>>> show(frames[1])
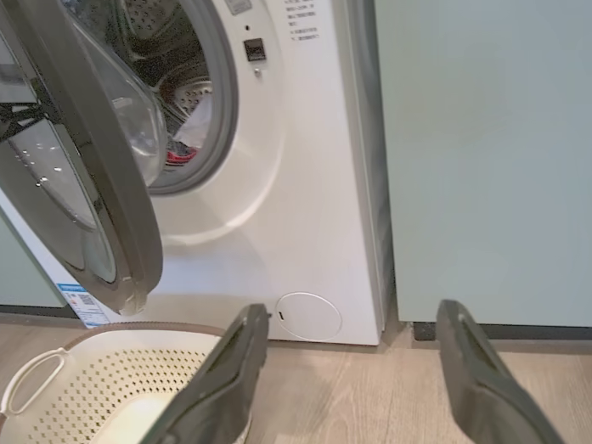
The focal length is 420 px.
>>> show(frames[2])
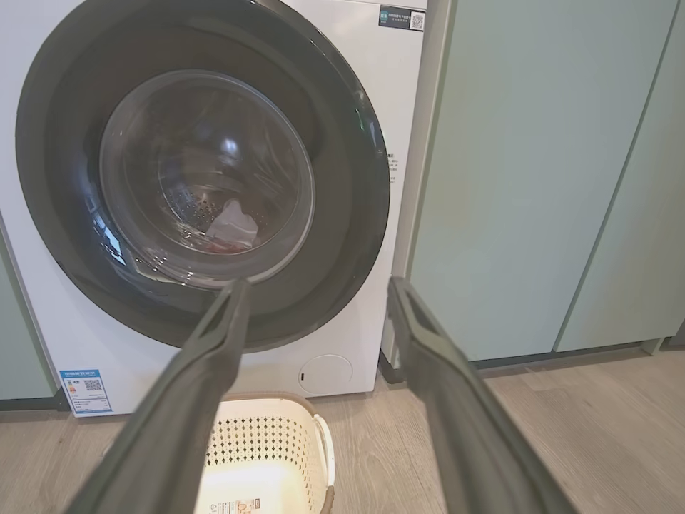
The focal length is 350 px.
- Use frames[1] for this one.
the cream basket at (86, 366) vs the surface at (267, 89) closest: the surface at (267, 89)
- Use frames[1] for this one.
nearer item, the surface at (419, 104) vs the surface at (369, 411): the surface at (419, 104)
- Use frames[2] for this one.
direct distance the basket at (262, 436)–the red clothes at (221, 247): 33.5 centimetres
